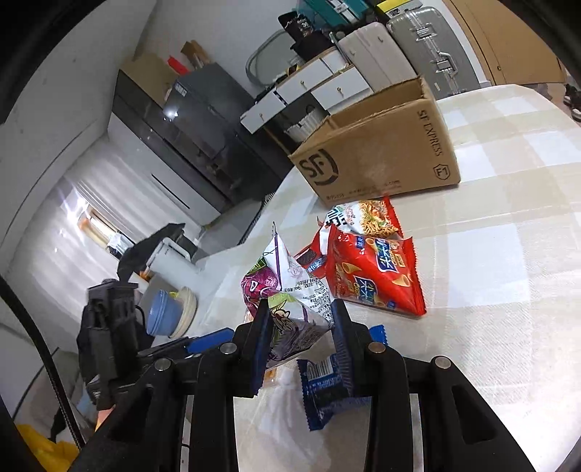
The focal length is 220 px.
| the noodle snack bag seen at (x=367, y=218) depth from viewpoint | 23.8 cm |
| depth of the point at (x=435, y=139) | 18.5 cm |
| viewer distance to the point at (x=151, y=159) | 258.8 cm |
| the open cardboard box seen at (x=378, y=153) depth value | 23.7 cm |
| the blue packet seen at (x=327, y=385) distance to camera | 15.9 cm |
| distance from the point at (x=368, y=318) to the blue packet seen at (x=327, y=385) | 8.0 cm |
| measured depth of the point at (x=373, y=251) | 18.2 cm |
